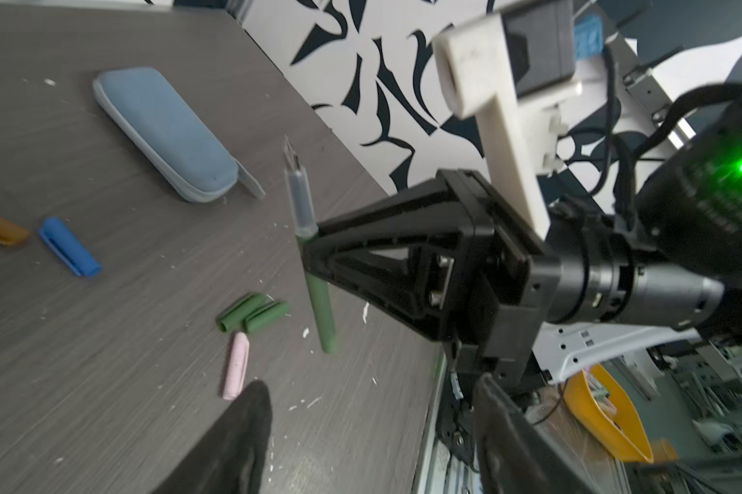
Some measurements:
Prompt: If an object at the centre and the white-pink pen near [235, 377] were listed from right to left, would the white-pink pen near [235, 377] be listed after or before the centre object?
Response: after

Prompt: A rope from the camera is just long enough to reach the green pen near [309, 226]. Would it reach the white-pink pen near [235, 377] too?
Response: no

